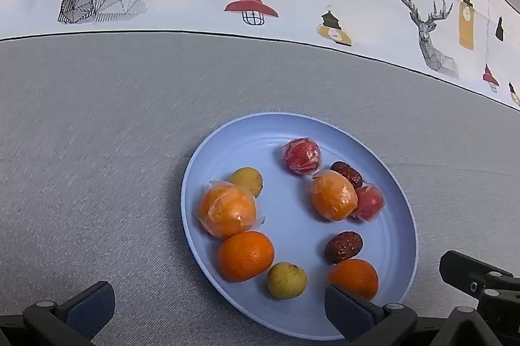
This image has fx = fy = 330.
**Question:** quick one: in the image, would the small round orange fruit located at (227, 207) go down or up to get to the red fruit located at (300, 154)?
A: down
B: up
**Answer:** B

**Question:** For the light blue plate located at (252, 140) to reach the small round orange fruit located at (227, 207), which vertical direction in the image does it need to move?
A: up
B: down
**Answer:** B

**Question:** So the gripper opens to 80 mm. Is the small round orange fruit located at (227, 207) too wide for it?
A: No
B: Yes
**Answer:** A

